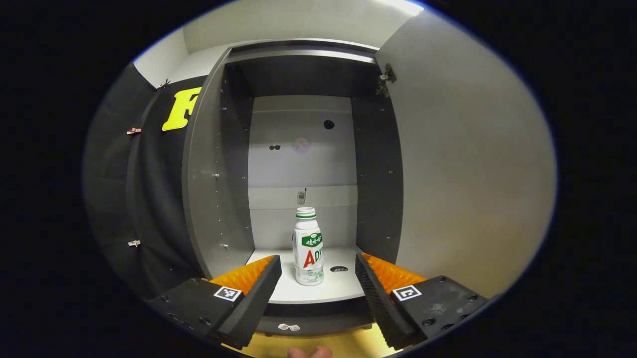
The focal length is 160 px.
Depth of the white bottle at column 308, row 248 from the viewer in mm? Reply in plain English. I'd say 291 millimetres.
Pixel column 424, row 266 is how far from the camera in mm? Reply in plain English. About 176 millimetres from the camera.
whats closer to the camera pixel column 383, row 259 or pixel column 394, row 114
Reply in plain English. Should be pixel column 394, row 114.
I'd like the distance from the camera to pixel column 224, row 75. Report lengths in mm. Reply in plain English. About 239 millimetres.
